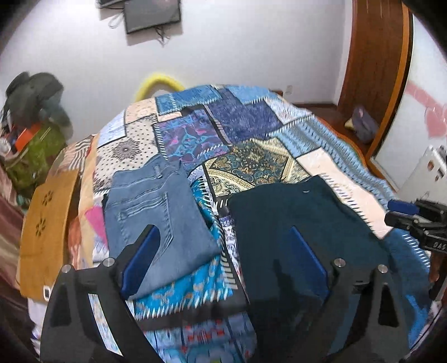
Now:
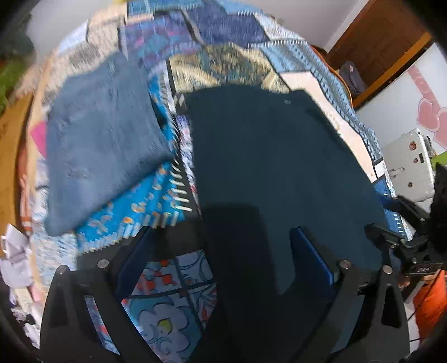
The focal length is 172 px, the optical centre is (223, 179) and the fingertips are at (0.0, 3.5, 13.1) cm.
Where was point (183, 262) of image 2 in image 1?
[232, 320]
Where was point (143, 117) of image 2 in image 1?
[195, 221]
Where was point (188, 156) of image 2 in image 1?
[232, 249]
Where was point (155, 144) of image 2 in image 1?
[208, 243]
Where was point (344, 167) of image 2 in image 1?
[356, 234]
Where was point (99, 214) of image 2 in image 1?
[162, 290]
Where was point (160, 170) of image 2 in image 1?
[213, 261]
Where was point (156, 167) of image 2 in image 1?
[210, 259]
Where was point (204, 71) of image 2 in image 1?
[235, 176]
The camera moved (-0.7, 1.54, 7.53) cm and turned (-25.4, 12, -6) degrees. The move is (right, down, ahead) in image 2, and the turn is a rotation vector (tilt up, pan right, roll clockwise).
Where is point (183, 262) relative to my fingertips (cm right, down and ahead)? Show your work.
In image 1: (232, 320)
Lens distortion: too large to triangulate
Estimated depth ≈ 13.6 cm
Right of the camera ≈ -3.6 cm
Down from the camera ≈ 7.2 cm
From the fingertips = (right, down, depth) - fingertips = (-3.6, 7.2, 13.6) - (0.0, 3.5, 13.1) = (-3.6, 3.7, 0.5) cm
Between the fingers? no
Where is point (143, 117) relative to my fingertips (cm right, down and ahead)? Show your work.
In image 1: (195, 221)
Lens distortion: too large to triangulate
Estimated depth ≈ 16.3 cm
Right of the camera ≈ -8.7 cm
Down from the camera ≈ -6.7 cm
From the fingertips = (right, down, depth) - fingertips = (-8.7, -6.7, 16.3) - (0.0, 3.5, 13.1) = (-8.7, -10.2, 3.2) cm
Between the fingers? no
